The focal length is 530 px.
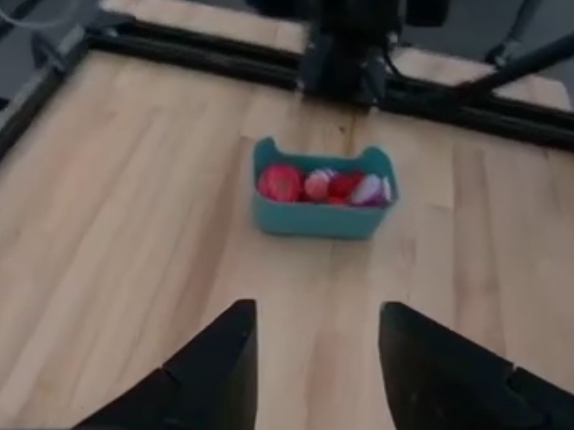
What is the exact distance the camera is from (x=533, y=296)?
57.5 centimetres

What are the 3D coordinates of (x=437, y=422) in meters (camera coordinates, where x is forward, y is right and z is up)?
(0.078, 0.022, -0.031)

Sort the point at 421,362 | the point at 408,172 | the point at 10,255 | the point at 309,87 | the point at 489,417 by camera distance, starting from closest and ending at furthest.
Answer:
the point at 489,417 → the point at 421,362 → the point at 10,255 → the point at 408,172 → the point at 309,87

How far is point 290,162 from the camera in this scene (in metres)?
0.607

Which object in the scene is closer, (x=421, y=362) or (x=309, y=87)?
(x=421, y=362)

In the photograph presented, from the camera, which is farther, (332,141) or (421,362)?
(332,141)

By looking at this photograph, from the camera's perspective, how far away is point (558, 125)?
77.6 centimetres

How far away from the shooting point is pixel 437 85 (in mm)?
790

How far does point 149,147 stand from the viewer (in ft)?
2.126

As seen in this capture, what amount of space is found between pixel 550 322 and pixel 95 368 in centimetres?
45.4

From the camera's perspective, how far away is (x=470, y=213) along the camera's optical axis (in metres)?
0.649

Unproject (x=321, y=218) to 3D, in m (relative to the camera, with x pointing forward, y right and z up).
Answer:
(0.559, 0.035, -0.004)

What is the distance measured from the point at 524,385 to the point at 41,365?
1.510ft

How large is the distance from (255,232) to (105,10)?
46.5 centimetres

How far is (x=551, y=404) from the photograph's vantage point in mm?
64

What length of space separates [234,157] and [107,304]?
24.9 centimetres

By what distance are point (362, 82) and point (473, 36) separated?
2.104 meters

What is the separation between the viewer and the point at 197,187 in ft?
2.020

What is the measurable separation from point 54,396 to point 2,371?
0.052 metres

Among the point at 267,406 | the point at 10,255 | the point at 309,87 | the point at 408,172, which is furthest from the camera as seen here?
the point at 309,87

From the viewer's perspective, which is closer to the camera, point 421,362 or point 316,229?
point 421,362

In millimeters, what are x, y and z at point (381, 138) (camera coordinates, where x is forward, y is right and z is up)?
(723, 127, 103)

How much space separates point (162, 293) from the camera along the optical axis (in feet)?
1.678
